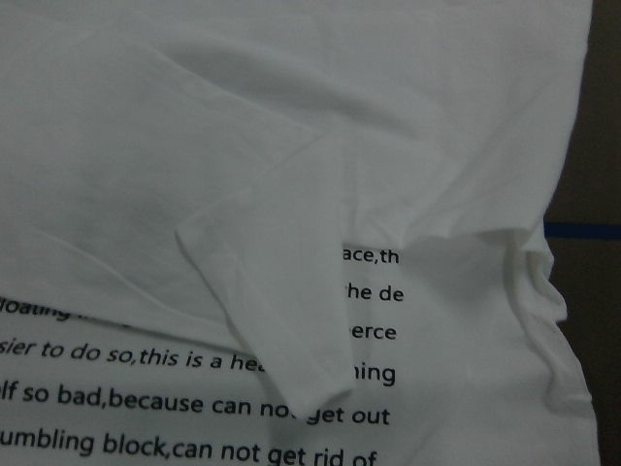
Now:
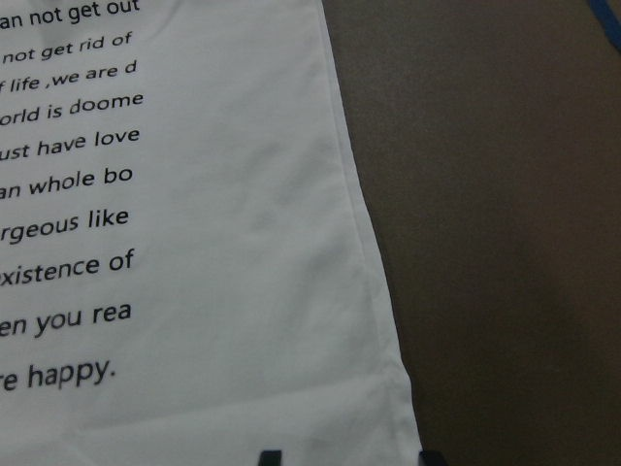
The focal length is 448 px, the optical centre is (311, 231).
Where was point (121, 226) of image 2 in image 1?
out of view
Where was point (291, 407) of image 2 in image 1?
out of view
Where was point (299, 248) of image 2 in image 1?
out of view
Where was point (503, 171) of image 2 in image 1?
out of view
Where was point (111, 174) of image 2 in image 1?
out of view
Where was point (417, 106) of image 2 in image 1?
out of view
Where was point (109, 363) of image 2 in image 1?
out of view
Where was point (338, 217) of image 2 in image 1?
out of view
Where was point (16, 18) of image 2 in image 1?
[243, 403]
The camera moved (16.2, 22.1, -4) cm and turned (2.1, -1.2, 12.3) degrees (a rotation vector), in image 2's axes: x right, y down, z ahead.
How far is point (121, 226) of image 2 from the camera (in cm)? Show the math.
Match in image 1: out of view, so can't triangulate
Depth ≈ 20.3 cm
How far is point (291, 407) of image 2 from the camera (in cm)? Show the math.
Match in image 1: out of view, so can't triangulate
Depth ≈ 16.6 cm
